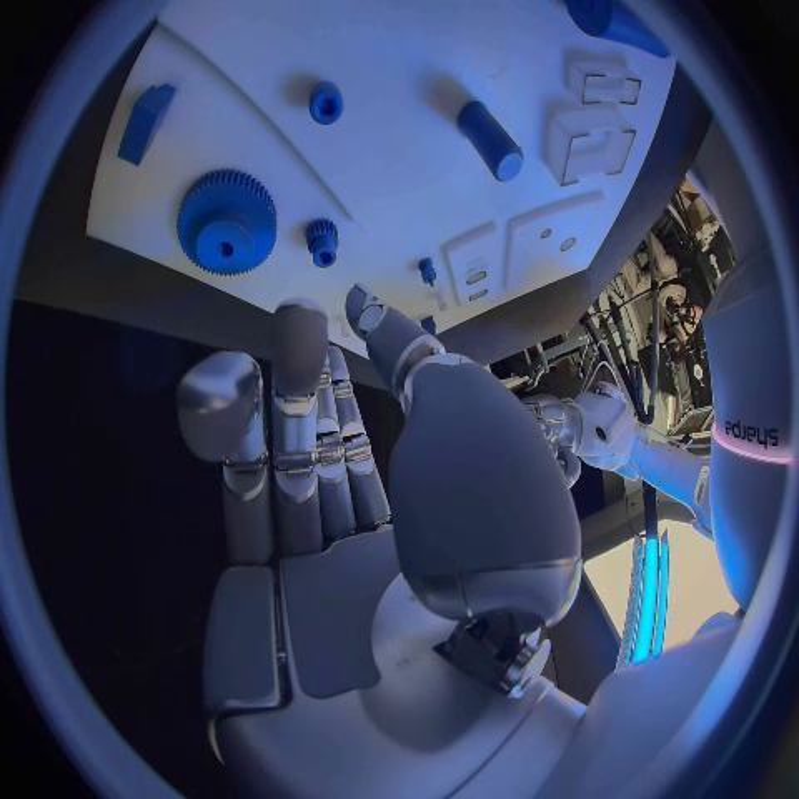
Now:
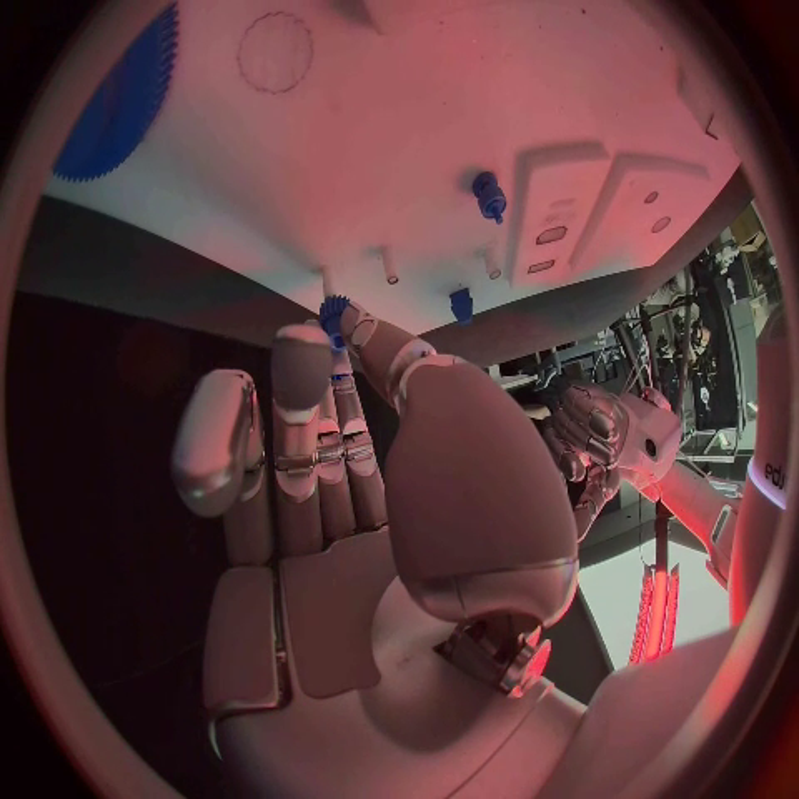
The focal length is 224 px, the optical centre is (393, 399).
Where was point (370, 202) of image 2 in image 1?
[364, 285]
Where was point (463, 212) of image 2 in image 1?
[416, 279]
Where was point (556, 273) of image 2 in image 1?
[493, 296]
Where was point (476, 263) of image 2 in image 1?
[432, 301]
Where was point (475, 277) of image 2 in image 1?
[433, 309]
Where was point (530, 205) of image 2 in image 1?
[453, 268]
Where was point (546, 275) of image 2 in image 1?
[486, 298]
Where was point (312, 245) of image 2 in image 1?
[334, 307]
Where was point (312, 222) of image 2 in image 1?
[334, 297]
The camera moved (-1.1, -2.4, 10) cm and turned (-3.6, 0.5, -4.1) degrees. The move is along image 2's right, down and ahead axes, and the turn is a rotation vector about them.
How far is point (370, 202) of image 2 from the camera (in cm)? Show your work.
Same point in image 1: (364, 285)
Lens distortion: too large to triangulate
Depth by eye ≈ 9.1 cm
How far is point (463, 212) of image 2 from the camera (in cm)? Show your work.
Same point in image 1: (416, 279)
Lens distortion: too large to triangulate
Depth by eye ≈ 10.6 cm
